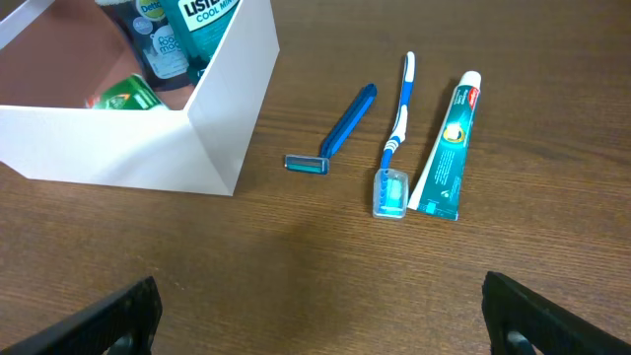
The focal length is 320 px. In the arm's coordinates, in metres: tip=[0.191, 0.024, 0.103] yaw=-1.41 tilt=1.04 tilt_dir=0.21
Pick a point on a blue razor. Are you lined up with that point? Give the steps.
Blue razor: pixel (299, 163)
Spot straight below the gripper: (326, 345)
Offset right in the picture ≈ -0.021 m
Offset up in the picture ≈ 0.133 m
Picture right, in the arm's axes = (cos(yaw), sin(yaw)) = (cos(-1.41), sin(-1.41)) = (0.160, -0.987)
Picture up, in the arm's axes = (-sin(yaw), cos(yaw)) = (0.987, 0.160)
Move = offset right * picture right + offset up * picture up = -0.021 * (0.160, -0.987) + 0.133 * (0.987, 0.160) = (0.128, 0.042) m
Target = tip + move = (0.191, 0.024) + (0.128, 0.042) = (0.319, 0.066) m
Length of the move = sqrt(0.128^2 + 0.042^2) = 0.135 m
Lined up (within 0.02 m)? 0.135 >= 0.02, so no
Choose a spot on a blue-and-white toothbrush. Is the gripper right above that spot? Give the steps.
Blue-and-white toothbrush: pixel (388, 193)
Spot straight below the gripper: (326, 345)
Offset right in the picture ≈ 0.046 m
Offset up in the picture ≈ 0.097 m
Picture right, in the arm's axes = (cos(yaw), sin(yaw)) = (cos(-1.41), sin(-1.41)) = (0.160, -0.987)
Picture up, in the arm's axes = (-sin(yaw), cos(yaw)) = (0.987, 0.160)
Move = offset right * picture right + offset up * picture up = 0.046 * (0.160, -0.987) + 0.097 * (0.987, 0.160) = (0.103, -0.030) m
Target = tip + move = (0.191, 0.024) + (0.103, -0.030) = (0.294, -0.006) m
Length of the move = sqrt(0.103^2 + (-0.030)^2) = 0.107 m
Lined up (within 0.02 m)? 0.107 >= 0.02, so no
